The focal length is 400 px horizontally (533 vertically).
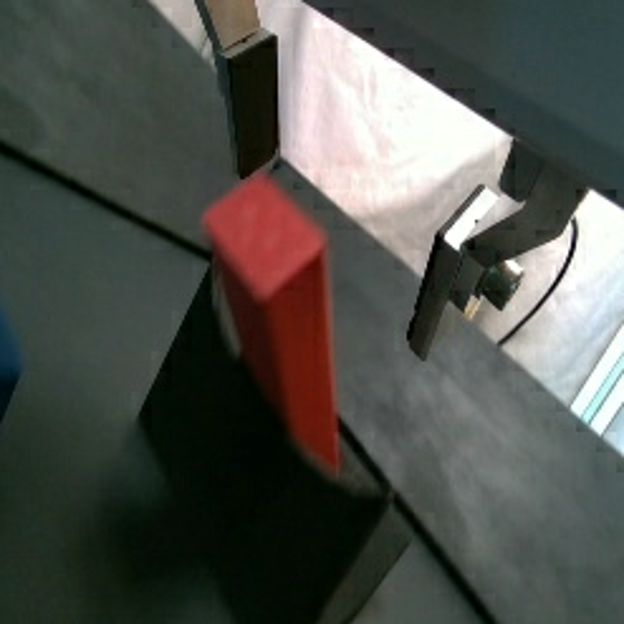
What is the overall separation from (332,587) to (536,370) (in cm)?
47.7

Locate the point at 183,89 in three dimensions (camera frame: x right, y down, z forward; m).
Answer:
(-0.165, -0.213, 0.501)

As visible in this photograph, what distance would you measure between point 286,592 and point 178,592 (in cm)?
4.2

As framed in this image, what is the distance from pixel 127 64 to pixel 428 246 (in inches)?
17.27

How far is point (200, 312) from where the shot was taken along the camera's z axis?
0.639ft

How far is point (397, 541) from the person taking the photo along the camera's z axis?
0.225 meters

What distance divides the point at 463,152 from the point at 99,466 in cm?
58.3

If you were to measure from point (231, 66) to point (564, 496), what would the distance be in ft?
1.289

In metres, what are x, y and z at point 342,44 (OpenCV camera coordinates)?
(0.059, -0.389, 0.763)

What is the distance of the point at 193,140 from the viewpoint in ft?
1.674

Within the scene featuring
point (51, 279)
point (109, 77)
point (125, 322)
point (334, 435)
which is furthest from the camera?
point (109, 77)

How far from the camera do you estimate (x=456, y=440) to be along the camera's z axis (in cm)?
38.6

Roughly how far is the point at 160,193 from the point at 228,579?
378 millimetres

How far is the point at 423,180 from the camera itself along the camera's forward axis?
24.44 inches

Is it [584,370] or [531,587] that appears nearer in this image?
[531,587]

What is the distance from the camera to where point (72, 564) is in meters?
0.131

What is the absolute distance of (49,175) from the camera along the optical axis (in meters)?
0.360

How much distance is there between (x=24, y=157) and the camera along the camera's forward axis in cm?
34.0

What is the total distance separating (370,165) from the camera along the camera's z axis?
68.1cm

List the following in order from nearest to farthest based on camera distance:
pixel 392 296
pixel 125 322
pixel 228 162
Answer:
pixel 125 322 → pixel 392 296 → pixel 228 162

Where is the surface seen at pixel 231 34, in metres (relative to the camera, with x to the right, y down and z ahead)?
(-0.026, -0.067, 0.126)

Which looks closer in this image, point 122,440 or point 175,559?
point 175,559

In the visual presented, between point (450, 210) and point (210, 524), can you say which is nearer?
point (210, 524)
